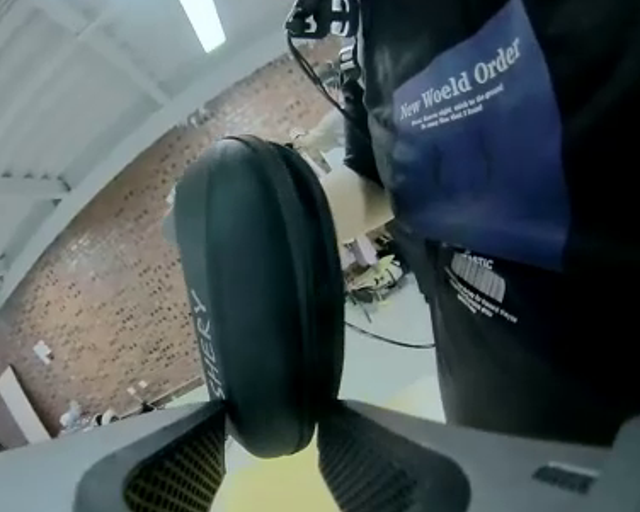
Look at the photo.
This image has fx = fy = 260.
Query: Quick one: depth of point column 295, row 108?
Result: Around 2.25 meters.
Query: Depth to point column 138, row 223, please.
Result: Maybe 2.16 meters.
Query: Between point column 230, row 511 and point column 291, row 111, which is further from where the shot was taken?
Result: Point column 291, row 111, by depth.
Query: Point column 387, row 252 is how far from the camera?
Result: Close to 2.45 meters.
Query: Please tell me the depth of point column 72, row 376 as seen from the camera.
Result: 2.21 meters.
